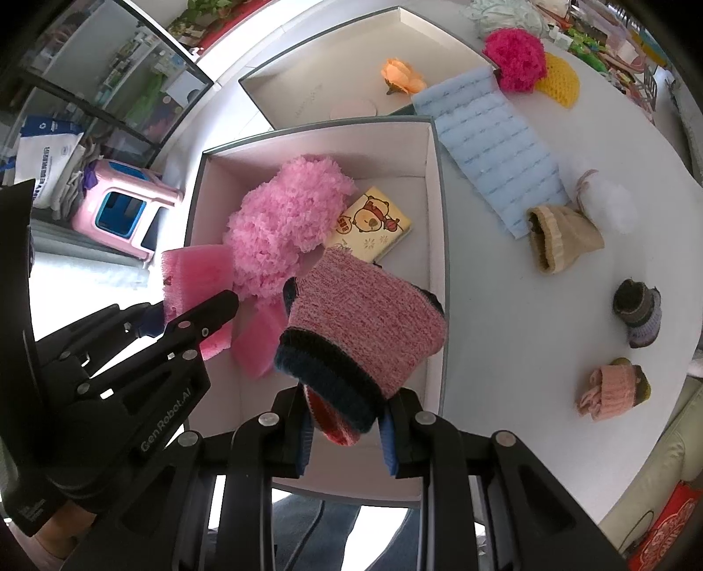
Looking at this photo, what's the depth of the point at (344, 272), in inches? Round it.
Approximately 4 in.
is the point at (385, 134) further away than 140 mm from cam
Yes
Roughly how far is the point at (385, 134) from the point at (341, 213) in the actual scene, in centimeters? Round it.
I get 9 cm.
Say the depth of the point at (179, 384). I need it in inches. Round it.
Roughly 4 in from the viewpoint.
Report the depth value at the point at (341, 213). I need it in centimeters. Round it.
It's 25 cm away.
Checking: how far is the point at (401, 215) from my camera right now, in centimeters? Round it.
Its depth is about 24 cm.
